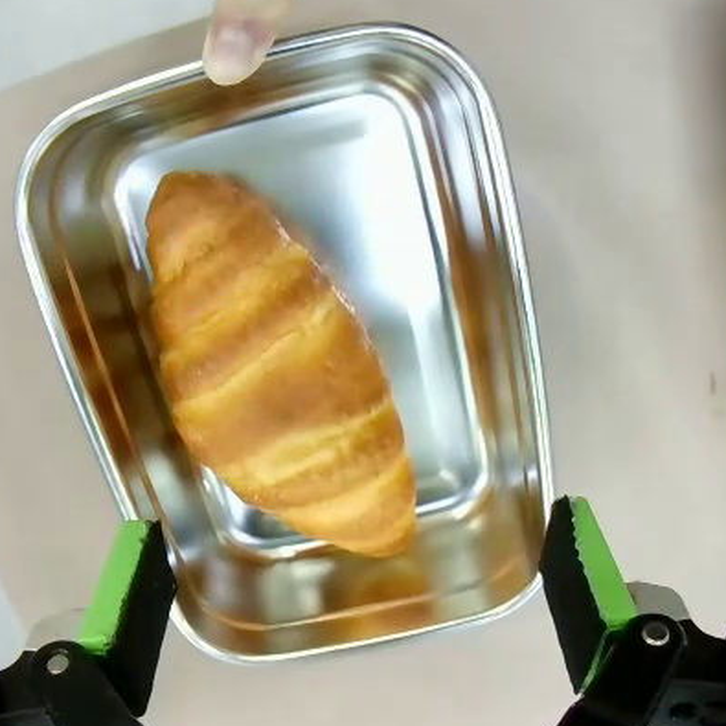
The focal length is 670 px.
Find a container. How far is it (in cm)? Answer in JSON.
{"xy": [364, 127], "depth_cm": 20.5}
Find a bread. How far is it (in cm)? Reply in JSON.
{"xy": [274, 381], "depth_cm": 18.8}
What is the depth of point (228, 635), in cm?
21.6
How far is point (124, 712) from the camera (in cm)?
8.6
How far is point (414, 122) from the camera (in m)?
0.199
